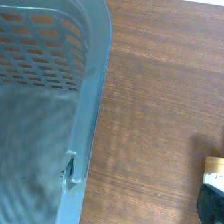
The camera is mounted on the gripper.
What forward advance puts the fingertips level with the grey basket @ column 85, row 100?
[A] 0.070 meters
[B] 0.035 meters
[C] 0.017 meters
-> A
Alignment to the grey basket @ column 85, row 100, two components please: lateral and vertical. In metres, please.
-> 0.004 meters to the left; 0.019 meters up
